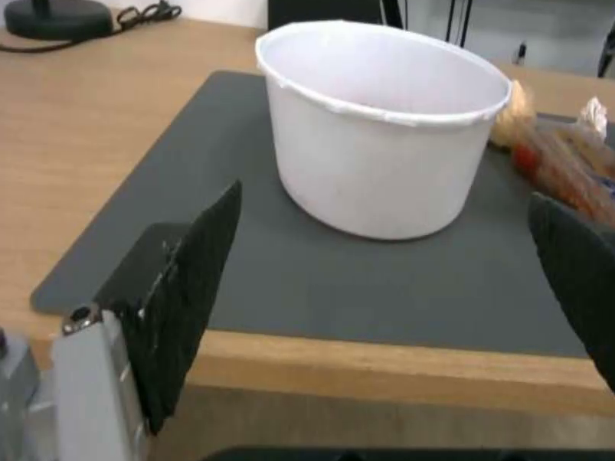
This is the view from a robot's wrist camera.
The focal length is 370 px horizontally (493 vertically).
**Question:** Width across the bowl, please.
**Answer:** 18.4 centimeters

**Question:** How far is the bowl from where the picture was taken?
**Answer:** 26.9 centimeters

**Question:** Tell me how far into the scene the tissue sits, measured from the camera.
**Answer:** 50.6 centimeters

**Question:** distance camera the box
**Answer:** 34.3 centimeters

